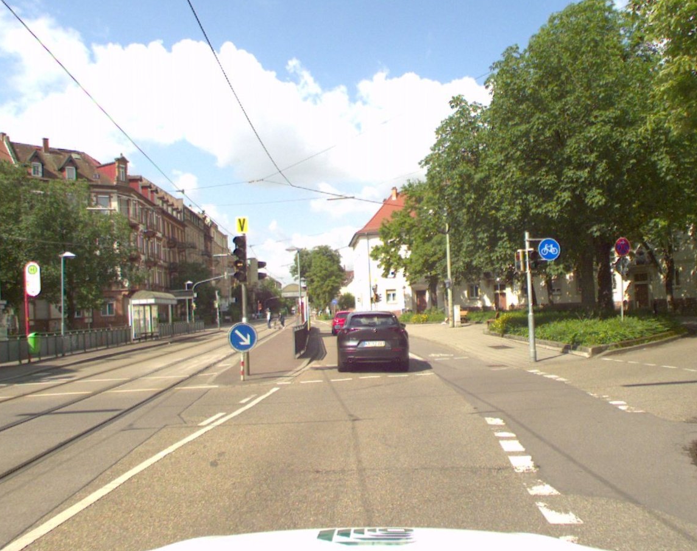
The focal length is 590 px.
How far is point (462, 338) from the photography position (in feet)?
81.8

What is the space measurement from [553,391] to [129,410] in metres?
7.12

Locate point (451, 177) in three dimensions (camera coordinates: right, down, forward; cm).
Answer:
(396, -366, 2269)

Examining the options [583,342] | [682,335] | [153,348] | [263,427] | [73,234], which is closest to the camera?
[263,427]

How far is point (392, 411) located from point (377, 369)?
6.56 m

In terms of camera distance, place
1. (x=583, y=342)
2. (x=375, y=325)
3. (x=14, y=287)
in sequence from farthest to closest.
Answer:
(x=14, y=287), (x=583, y=342), (x=375, y=325)

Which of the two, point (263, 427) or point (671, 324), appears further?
point (671, 324)

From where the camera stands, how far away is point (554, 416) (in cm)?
782

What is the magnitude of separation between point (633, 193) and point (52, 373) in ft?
64.3

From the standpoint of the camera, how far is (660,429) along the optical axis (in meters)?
6.85

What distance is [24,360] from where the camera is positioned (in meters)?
20.4

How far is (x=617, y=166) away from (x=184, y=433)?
19105mm

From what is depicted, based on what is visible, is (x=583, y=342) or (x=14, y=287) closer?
(x=583, y=342)

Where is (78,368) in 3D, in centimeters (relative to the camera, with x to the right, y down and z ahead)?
(-880, 302, 1926)

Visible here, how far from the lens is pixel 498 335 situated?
81.2 feet

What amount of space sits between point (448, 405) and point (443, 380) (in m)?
3.25

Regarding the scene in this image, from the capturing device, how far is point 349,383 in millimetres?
12036

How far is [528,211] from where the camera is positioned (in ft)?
67.7

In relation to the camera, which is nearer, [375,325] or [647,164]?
[375,325]

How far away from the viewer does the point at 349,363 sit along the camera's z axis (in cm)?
1439

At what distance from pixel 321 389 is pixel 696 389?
657 cm

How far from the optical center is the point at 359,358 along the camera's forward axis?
1378 centimetres

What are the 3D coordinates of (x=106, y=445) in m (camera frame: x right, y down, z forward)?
(-2.87, 1.99, 6.97)
